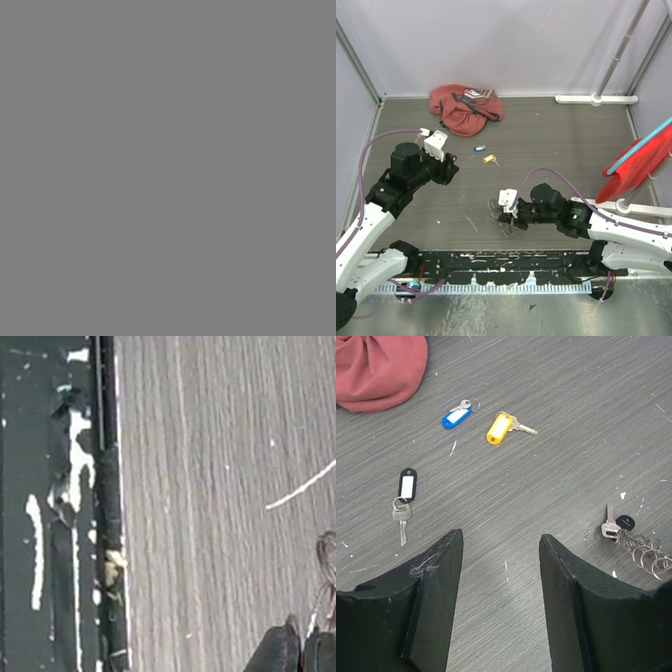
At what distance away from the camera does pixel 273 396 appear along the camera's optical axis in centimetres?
31.6

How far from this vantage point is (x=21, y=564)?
0.998ft

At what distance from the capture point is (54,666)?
0.948ft

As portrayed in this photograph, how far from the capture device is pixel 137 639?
28.7 centimetres

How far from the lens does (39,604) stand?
297mm

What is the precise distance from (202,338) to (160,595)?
0.404 ft

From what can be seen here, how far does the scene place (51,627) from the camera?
0.963 feet

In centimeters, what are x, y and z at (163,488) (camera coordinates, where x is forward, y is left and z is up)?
(30.8, 0.1, 0.6)

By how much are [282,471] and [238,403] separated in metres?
0.04

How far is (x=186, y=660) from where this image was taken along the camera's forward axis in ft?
0.92

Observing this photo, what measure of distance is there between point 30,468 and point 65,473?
0.01 m

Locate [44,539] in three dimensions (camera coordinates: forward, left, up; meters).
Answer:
(0.307, 0.051, -0.016)

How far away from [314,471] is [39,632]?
0.13 meters

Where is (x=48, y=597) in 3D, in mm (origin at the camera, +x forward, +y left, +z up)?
(298, 48, -39)

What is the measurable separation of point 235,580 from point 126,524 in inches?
2.07

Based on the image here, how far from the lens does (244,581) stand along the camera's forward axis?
289 millimetres

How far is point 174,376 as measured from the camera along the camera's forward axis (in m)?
0.33
